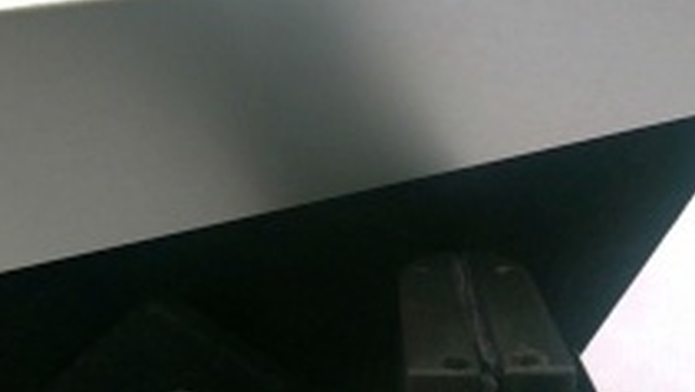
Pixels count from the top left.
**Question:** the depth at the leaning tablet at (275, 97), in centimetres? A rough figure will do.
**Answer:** The leaning tablet at (275, 97) sits about 8 cm away.

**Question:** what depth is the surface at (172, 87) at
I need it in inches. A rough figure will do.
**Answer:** Its depth is about 3 in.

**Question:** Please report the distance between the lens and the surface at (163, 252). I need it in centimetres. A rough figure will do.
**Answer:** Its depth is about 9 cm.

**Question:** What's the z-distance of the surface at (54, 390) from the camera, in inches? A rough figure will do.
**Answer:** Approximately 4 in.

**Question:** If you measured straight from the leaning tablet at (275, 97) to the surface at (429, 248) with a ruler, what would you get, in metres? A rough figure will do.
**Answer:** Approximately 0.03 m.

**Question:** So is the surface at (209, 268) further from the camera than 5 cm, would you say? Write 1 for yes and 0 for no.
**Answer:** 1

